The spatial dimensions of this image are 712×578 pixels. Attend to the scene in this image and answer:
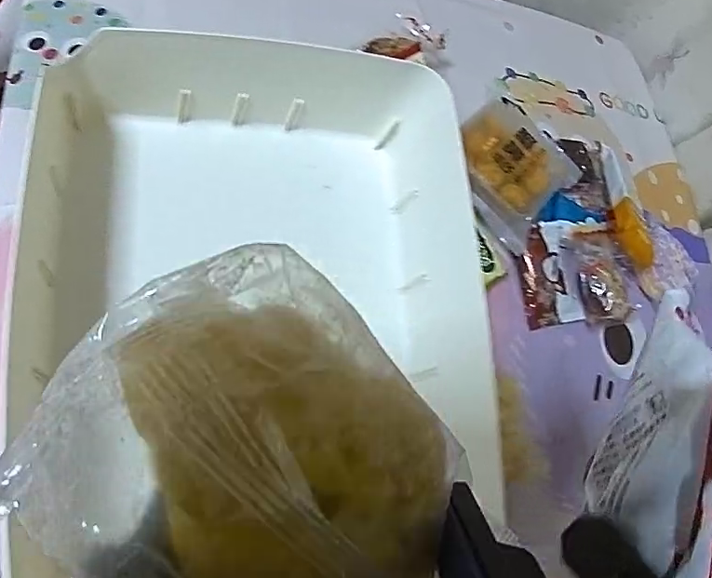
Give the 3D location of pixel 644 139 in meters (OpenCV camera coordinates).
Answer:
(0.327, -0.175, 0.576)

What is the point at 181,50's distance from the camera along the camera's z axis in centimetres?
31.1

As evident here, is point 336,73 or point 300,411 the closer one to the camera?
point 300,411

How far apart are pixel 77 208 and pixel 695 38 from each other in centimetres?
66.7

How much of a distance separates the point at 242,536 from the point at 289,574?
0.011 meters

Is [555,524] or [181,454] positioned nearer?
[181,454]

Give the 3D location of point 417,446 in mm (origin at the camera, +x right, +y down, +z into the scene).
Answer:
(11, 27, 98)

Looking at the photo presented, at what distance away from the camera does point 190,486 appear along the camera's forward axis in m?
0.078

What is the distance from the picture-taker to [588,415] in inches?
17.00

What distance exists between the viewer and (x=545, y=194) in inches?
16.98

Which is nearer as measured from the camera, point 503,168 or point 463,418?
point 463,418

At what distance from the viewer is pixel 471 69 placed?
1.638 ft

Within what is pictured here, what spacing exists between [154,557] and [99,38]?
307 mm

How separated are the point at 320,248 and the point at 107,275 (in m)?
0.141

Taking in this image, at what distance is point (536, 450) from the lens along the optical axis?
40.5 cm

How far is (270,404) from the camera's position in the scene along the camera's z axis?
87 mm

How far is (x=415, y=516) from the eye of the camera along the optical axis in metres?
0.095

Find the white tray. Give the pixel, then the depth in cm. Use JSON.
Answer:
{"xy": [85, 168], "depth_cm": 34.3}
